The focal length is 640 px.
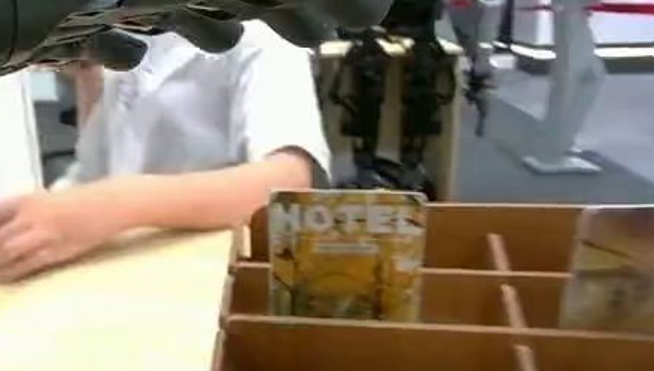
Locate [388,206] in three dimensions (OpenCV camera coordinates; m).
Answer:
(0.020, 0.007, 0.229)

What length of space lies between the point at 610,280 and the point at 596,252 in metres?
0.01

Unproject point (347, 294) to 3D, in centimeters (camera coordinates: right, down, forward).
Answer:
(0.7, 4.0, 24.0)

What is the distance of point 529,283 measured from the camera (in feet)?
0.79

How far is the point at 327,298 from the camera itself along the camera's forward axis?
0.24 metres

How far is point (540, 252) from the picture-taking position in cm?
26.4

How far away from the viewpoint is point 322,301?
9.52 inches

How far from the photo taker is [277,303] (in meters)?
0.24

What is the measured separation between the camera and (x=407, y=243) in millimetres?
233

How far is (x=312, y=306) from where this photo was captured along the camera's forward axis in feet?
0.80

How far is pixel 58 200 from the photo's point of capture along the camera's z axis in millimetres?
523

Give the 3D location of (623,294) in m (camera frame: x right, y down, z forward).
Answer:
(0.096, 0.036, 0.229)

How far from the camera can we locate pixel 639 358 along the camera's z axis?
0.730ft

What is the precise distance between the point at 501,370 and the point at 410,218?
5.8cm
